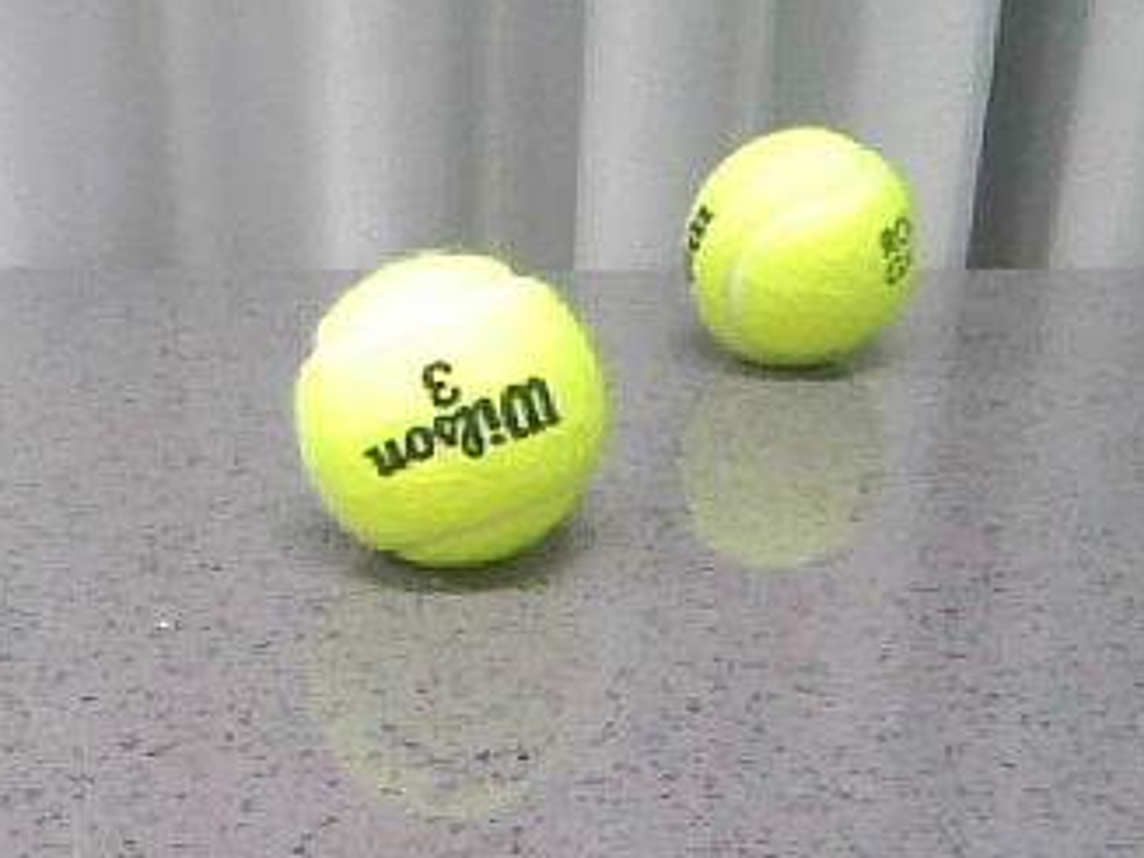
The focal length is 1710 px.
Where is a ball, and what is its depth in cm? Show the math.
Pixel: (453, 411)
Opposite edges: (379, 549), (517, 274)
Apparent span = √((517 − 379)² + (549 − 274)²) = 308 px
Actual span ≈ 6.5 cm
Distance from the camera = focal length × actual span ÷ apparent span = 1710 × 6.5 ÷ 308 = 36.1 cm
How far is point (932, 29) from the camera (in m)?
0.593
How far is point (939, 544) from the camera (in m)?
0.391
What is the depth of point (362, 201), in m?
0.619
